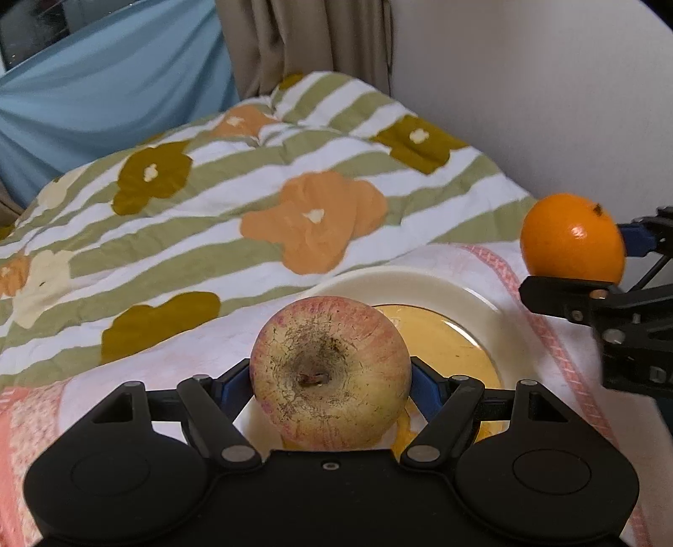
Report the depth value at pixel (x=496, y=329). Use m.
0.213
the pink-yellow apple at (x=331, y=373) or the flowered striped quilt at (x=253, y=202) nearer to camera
pink-yellow apple
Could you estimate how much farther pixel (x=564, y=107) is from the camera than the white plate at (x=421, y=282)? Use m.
0.278
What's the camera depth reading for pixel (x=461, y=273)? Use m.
0.272
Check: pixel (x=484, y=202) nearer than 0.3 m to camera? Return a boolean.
False
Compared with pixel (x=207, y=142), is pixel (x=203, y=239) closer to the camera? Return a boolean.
True
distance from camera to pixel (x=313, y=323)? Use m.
0.124
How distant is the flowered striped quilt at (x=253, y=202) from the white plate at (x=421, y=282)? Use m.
0.480
